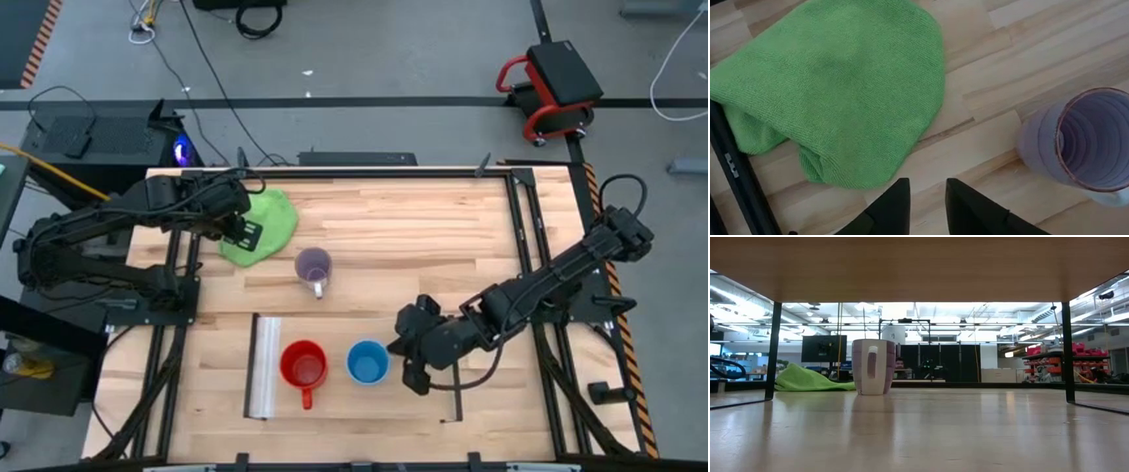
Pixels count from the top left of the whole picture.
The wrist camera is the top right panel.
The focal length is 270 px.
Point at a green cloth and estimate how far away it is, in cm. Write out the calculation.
Position in the image: (837, 86)
Opposite edges: (757, 154), (939, 26)
Size in the image = sqrt((939 - 757)**2 + (154 - 26)**2) = 223 px
True size ~ 24.6 cm
Depth = focal length * true size / size in the image = 270 * 24.6 / 223 = 29.8 cm
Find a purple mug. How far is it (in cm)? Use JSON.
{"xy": [1099, 137], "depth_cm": 26.7}
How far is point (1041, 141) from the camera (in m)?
0.24
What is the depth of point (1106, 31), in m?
0.33
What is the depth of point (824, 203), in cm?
30.9
